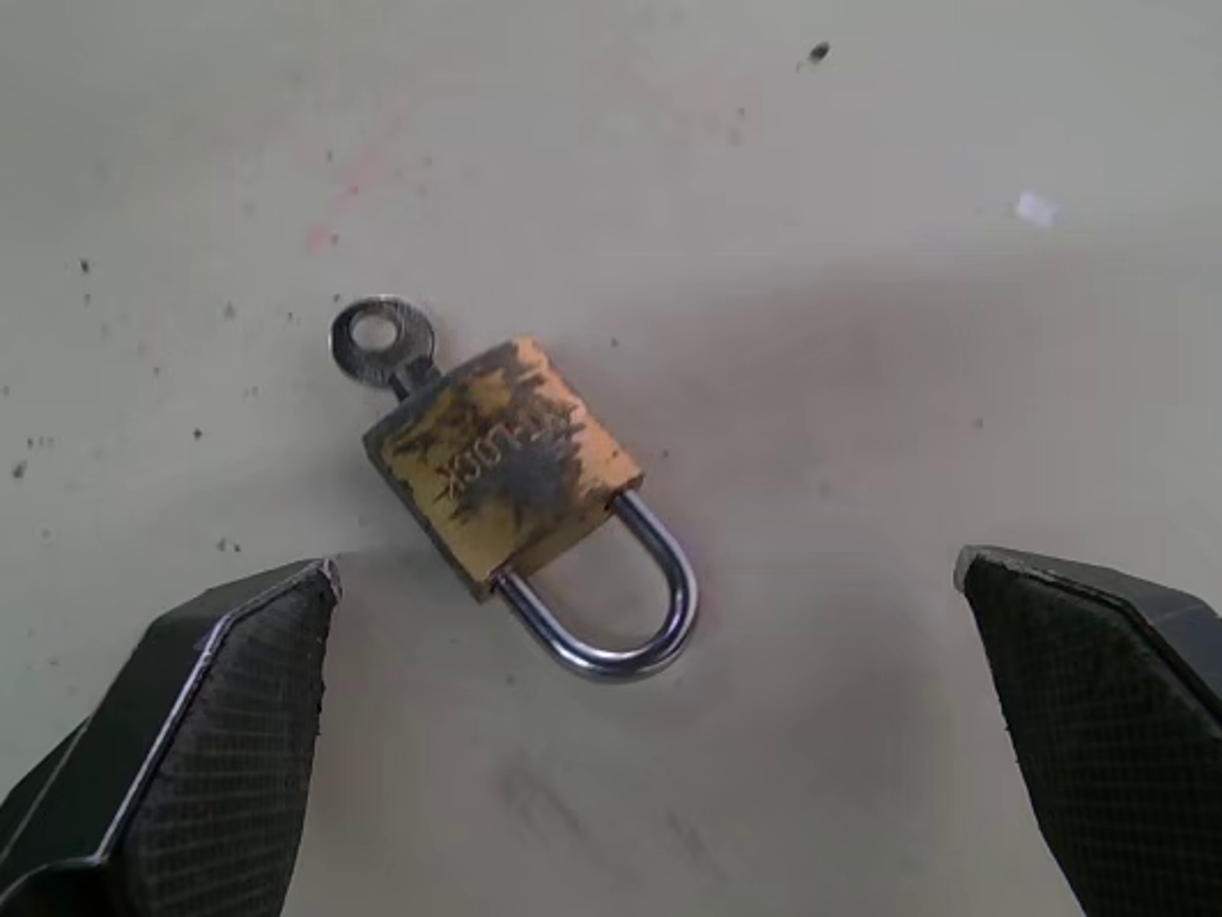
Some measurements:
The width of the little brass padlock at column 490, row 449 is 0.022 meters.
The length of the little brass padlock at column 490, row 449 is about 0.059 meters.
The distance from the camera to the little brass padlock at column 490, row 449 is 0.100 meters.
